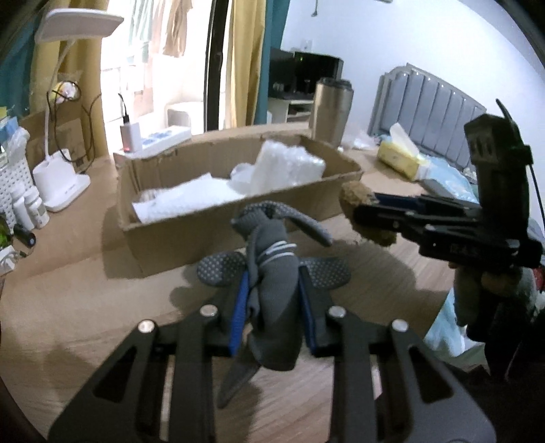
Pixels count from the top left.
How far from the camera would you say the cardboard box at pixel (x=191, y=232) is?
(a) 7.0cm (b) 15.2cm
(b) 15.2cm
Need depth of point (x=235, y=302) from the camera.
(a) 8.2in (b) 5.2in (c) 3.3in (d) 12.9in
(c) 3.3in
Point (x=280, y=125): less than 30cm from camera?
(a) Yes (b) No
(b) No
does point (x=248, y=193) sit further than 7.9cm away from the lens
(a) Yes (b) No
(a) Yes
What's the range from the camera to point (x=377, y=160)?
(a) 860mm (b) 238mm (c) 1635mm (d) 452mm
(d) 452mm
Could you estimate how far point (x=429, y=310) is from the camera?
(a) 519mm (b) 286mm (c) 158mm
(c) 158mm
